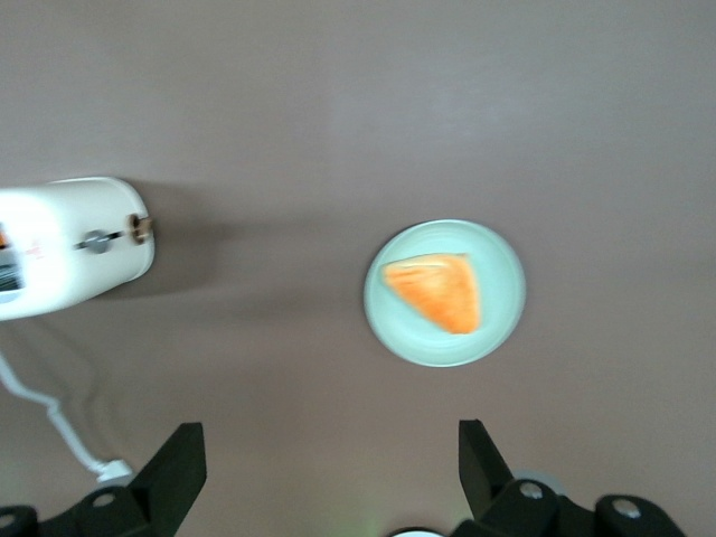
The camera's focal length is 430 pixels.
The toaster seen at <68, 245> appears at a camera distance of 42 cm.
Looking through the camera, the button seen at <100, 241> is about 43 cm away.
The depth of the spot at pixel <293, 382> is 62 cm.
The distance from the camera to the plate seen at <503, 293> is 56 cm.
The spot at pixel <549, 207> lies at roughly 55 cm from the camera.
